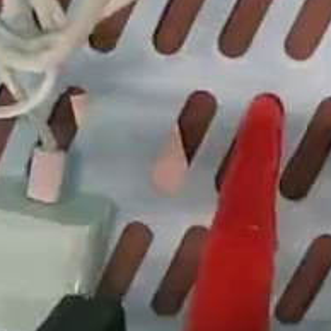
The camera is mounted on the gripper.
Query: Tell me how far into the scene the surface at 149,326 sits, measured from the camera.
a: 13.9 centimeters
b: 24.6 centimeters
Result: b
Query: Depth of the surface at 282,325 from the viewer?
a: 23.5 centimeters
b: 12.5 centimeters
c: 44.1 centimeters
d: 82.7 centimeters
Result: a
Query: The surface at 75,214 and the surface at 319,287: distance?
a: 8.7 centimeters
b: 29.7 centimeters
c: 54.9 centimeters
d: 16.0 centimeters
Result: a
